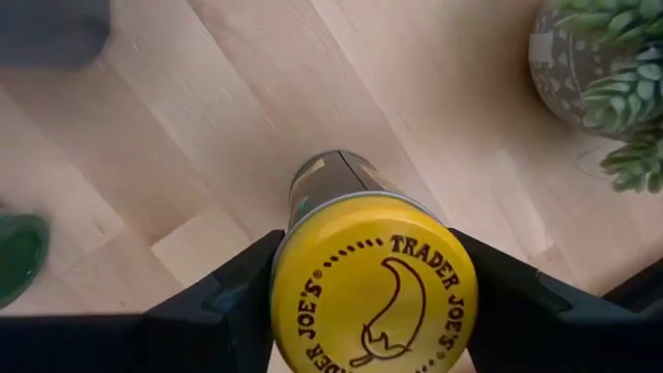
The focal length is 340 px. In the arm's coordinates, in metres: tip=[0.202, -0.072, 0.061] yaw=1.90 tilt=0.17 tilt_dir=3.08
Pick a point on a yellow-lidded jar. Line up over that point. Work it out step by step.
Yellow-lidded jar: at (371, 282)
Spot straight below the gripper: (361, 243)
Gap right in the image ≈ -0.003 m
Gap up in the image ≈ 0.005 m, after correcting for the viewing angle (in raw pixels, the point is below the landing spot)
Image right, in the arm's axes = (cos(yaw), sin(yaw)) = (cos(1.90), sin(1.90)) = (-0.323, 0.946)
Image up, in the arm's axes = (-sin(yaw), cos(yaw)) = (-0.946, -0.323)
Move = gap right × image right + gap up × image up = -0.003 × (-0.323, 0.946) + 0.005 × (-0.946, -0.323) = (-0.004, -0.004) m
Target = tip + move = (0.202, -0.072) + (-0.004, -0.004) = (0.198, -0.076) m
Distance to move = √((-0.004)² + (-0.004)²) = 0.006 m
Lined up to begin with (within 0.02 m)? 0.006 < 0.02, so yes
